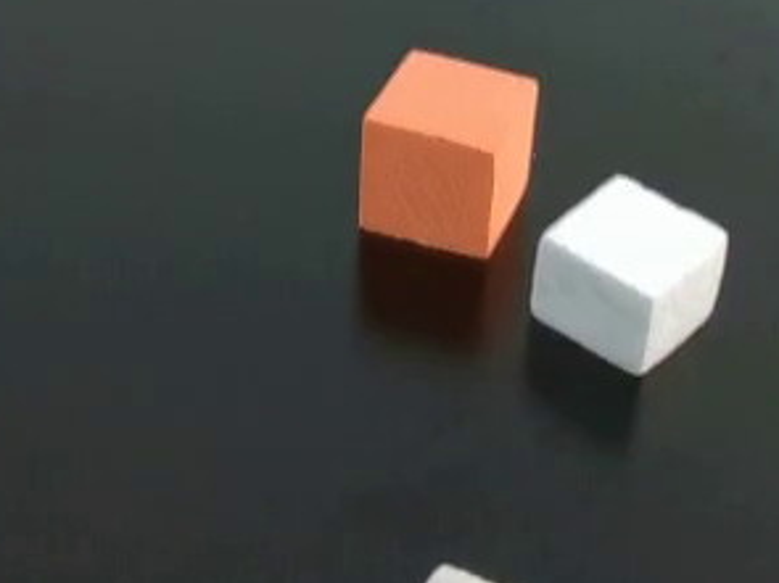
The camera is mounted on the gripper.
The orange block at pixel (447,133): which way does the white block at pixel (629,265) have to move to get there, right or left? Answer: left
For moving the white block at pixel (629,265) to the orange block at pixel (447,133), state the direction in the image: up or down. Answer: up
Hey, can you tell me if the white block at pixel (629,265) is narrower than 100 millimetres? Write 1 for yes and 0 for no. Answer: 1
